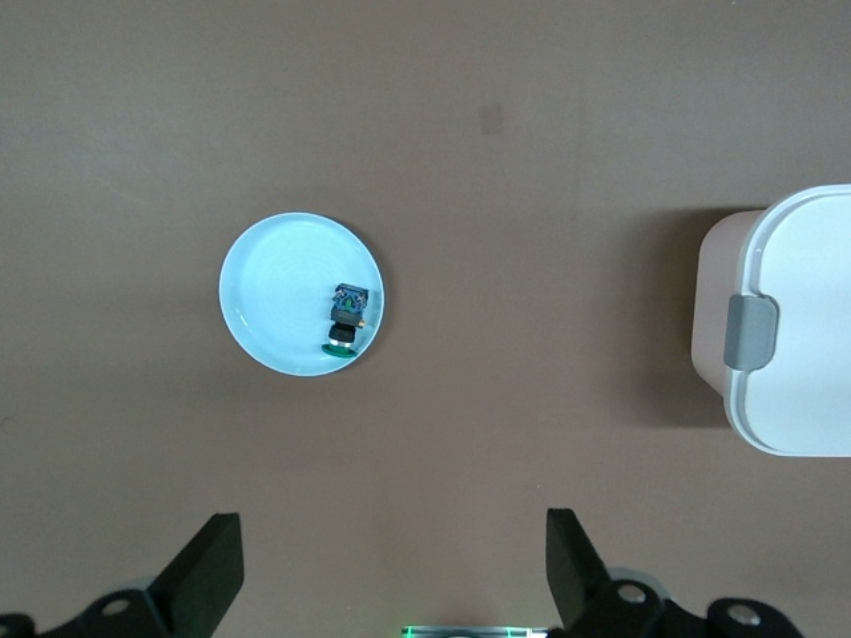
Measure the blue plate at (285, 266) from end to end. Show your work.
Actual span ≈ 18.4 cm
Edge pixels: (220, 294), (383, 294)
Span in pixels = 383 - 220 = 163 px
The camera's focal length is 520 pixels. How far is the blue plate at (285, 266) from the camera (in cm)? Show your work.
Depth = focal length × actual span / span in pixels = 520 × 18.4 / 163 = 58.7 cm
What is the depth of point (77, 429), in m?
0.635
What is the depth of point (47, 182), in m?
0.570
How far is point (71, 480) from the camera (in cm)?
65.1
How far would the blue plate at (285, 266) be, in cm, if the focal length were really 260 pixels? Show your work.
Depth = focal length × actual span / span in pixels = 260 × 18.4 / 163 = 29.3 cm
